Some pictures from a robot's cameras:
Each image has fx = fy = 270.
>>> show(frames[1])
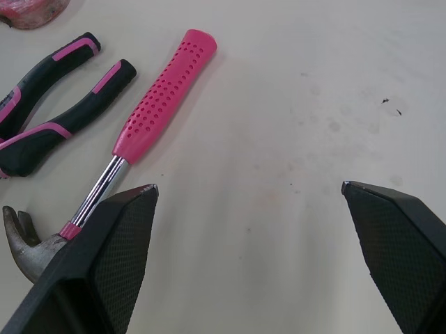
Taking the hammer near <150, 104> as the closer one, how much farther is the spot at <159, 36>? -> Around 0.03 m, I think.
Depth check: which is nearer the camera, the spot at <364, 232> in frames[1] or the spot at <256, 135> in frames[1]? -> The nearer one is the spot at <364, 232> in frames[1].
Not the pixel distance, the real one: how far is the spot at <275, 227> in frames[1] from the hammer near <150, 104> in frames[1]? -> roughly 0.11 m
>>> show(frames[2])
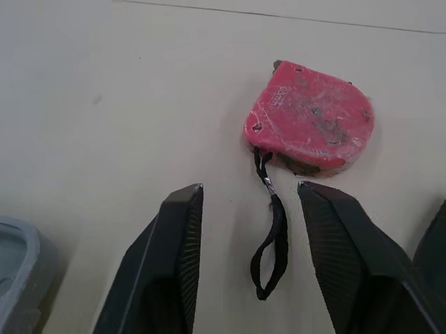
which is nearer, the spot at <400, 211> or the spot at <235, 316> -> Closer: the spot at <235, 316>
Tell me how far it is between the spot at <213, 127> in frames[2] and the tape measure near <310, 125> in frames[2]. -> Just about 0.05 m.
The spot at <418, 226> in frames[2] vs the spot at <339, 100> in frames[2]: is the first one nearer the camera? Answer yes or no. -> yes
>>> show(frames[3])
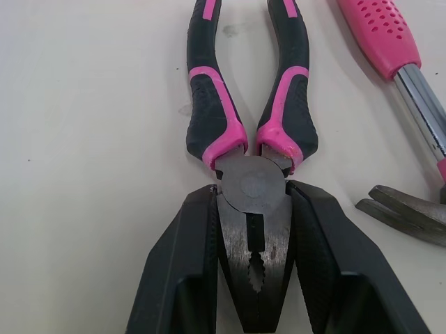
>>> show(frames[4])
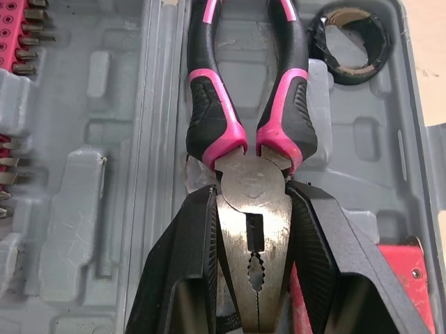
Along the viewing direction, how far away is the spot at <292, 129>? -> That's 0.09 m.
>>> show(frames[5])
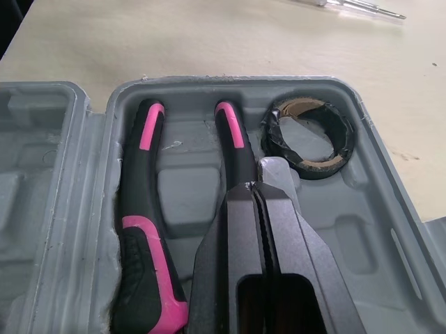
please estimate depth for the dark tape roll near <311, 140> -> Somewhere near 0.14 m.
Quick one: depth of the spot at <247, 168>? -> Looks like 0.11 m.
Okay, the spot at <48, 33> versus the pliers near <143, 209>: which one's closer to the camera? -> The pliers near <143, 209> sits closer.
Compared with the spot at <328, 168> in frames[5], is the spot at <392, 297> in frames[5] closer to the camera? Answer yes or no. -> yes
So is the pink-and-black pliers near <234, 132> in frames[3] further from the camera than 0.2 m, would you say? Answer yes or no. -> no
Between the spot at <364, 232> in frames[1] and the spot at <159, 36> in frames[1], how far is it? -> 0.19 m
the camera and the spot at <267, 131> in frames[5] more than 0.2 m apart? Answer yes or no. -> no
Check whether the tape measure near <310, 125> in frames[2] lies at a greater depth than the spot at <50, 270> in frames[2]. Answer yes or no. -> yes
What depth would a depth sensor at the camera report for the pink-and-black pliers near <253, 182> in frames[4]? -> It's about 0.09 m away.
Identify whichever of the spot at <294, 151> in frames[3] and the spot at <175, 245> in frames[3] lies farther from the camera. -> The farther one is the spot at <294, 151> in frames[3].
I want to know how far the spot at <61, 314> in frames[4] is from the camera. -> It's roughly 0.12 m from the lens.
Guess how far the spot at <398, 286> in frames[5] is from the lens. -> Roughly 0.10 m.
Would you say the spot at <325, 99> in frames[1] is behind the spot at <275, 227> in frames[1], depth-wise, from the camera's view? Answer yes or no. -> yes
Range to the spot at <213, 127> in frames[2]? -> It's 0.15 m away.
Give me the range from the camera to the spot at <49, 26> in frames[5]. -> 0.18 m from the camera.
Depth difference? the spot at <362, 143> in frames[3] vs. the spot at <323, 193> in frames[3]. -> About 0.04 m.
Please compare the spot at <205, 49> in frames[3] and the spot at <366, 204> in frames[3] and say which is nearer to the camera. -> The spot at <366, 204> in frames[3], it seems.
